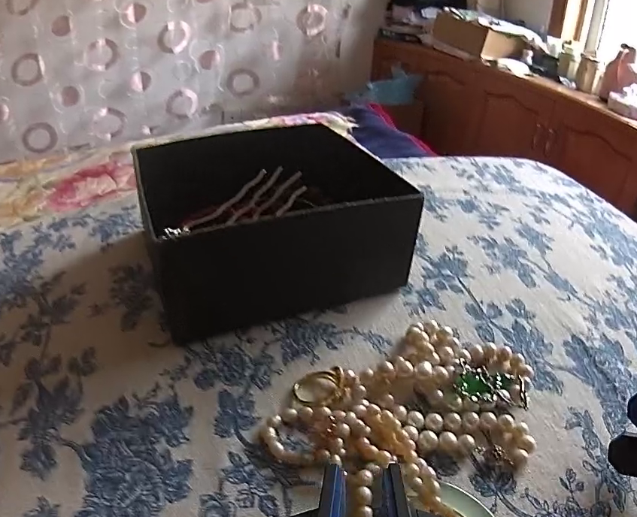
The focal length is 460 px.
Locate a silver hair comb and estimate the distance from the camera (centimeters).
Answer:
[253,204], 27.8 centimeters

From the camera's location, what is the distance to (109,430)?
16.4 centimetres

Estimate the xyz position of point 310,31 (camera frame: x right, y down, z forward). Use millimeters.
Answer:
(-58, -1077, 1996)

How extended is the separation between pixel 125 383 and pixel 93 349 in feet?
0.102

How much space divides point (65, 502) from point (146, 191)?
0.186m

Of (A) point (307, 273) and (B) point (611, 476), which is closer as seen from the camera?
(B) point (611, 476)

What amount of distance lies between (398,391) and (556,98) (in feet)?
4.883

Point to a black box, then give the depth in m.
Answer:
[283,258], 0.203 m

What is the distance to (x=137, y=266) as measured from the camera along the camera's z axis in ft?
0.855

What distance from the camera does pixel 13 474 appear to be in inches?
5.58

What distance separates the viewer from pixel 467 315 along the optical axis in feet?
0.764

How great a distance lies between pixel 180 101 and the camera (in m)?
1.958

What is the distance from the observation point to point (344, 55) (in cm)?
212.3

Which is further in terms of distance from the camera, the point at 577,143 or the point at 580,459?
the point at 577,143

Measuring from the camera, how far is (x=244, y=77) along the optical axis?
79.52 inches

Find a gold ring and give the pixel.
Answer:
[311, 388]

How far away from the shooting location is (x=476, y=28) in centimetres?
158.4

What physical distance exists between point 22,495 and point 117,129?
2.046m

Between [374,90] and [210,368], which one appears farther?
[374,90]

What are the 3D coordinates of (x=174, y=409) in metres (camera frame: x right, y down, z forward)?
(-0.060, 0.059, 0.175)
